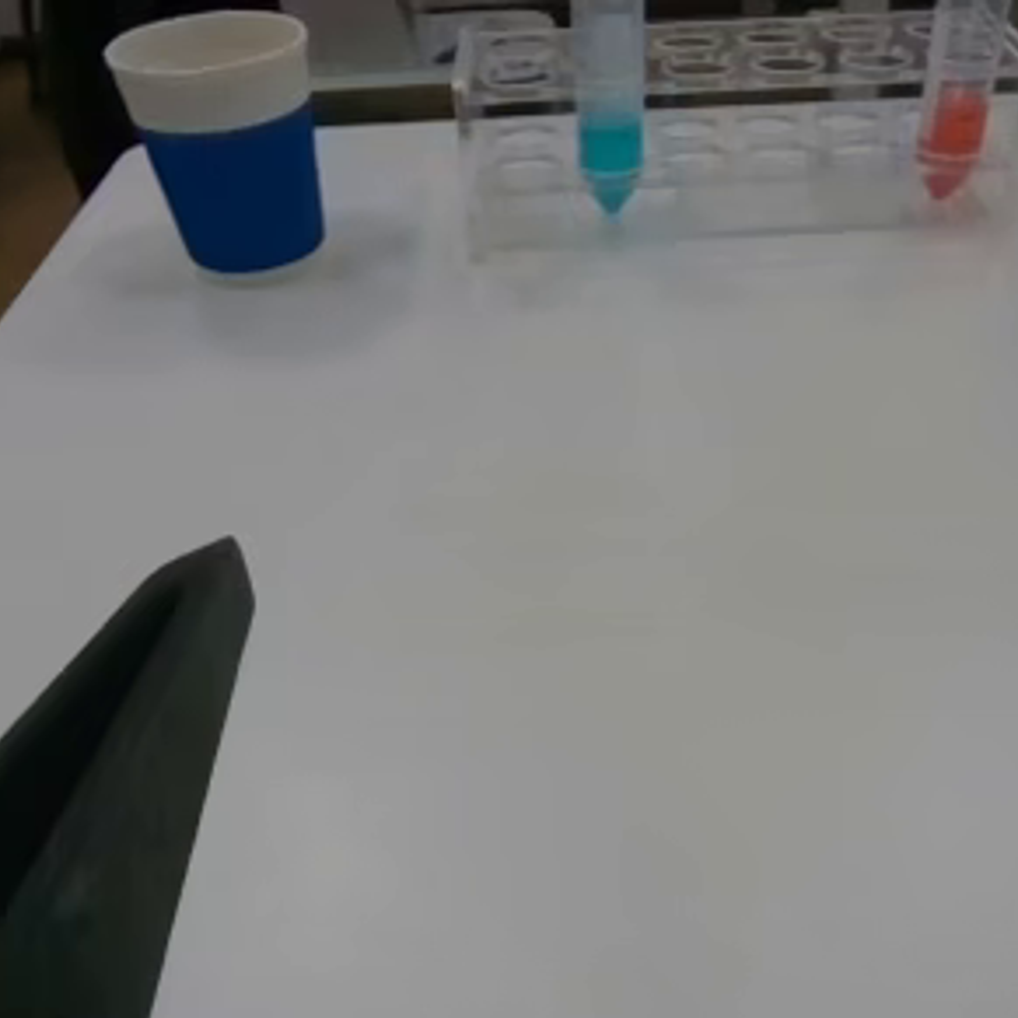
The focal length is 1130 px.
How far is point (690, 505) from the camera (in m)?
0.365
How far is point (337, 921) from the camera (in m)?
0.259
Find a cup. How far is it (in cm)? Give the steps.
Pixel: (215, 71)
Endpoints: (150, 152), (313, 137)
Size in the image = √((313 − 150)² + (152 − 137)²) = 164 px
Physical size ≈ 6.3 cm
Depth = focal length × physical size / size in the image = 1130 × 6.3 / 164 = 43.4 cm
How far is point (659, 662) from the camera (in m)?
0.314
